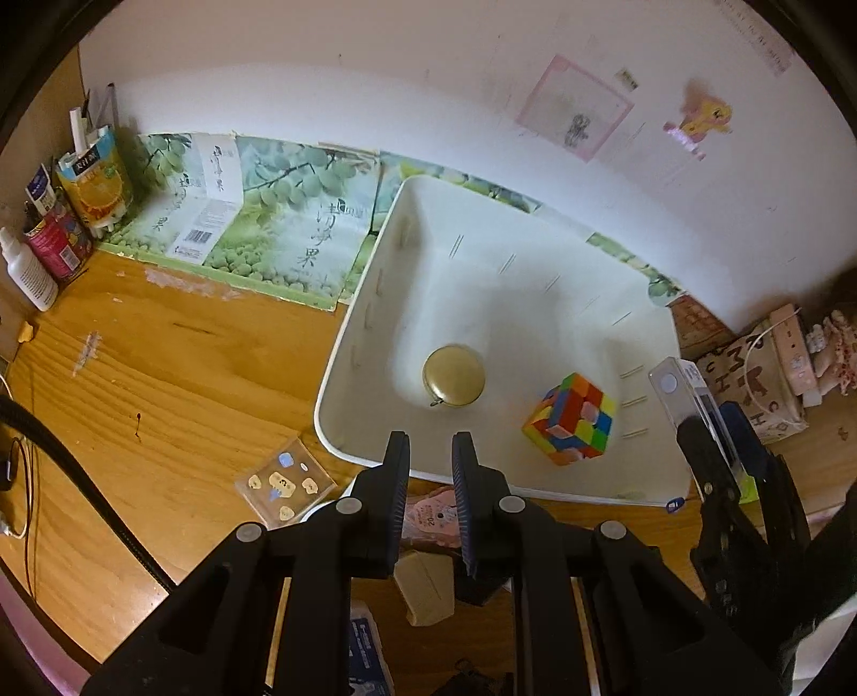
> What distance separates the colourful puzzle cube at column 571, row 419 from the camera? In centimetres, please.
approx. 24.1cm
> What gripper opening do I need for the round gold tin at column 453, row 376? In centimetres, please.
approx. 5.7cm
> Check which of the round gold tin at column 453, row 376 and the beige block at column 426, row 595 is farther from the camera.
the round gold tin
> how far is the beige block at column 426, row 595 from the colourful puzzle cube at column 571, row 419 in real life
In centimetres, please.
approx. 17.4cm
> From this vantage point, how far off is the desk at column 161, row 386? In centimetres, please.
approx. 21.6cm
